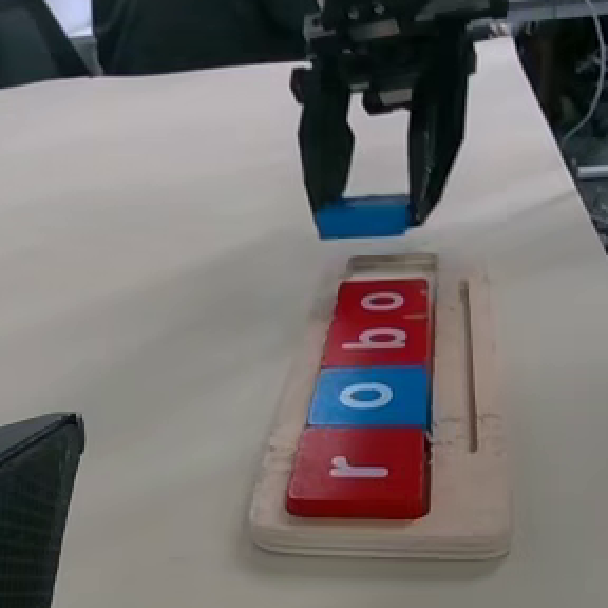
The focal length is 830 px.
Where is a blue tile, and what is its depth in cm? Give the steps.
Pixel: (385, 395)
Edge pixels: (316, 395), (429, 398)
Size in the image = sqrt((429 - 316)^2 + (398 - 395)^2) = 113 px
True size ≈ 3.1 cm
Depth = focal length * true size / size in the image = 830 * 3.1 / 113 = 22.8 cm
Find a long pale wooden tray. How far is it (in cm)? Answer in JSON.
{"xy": [465, 526], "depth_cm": 18.4}
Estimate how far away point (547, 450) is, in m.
0.215
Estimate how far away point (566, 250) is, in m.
0.311
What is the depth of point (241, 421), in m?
0.244
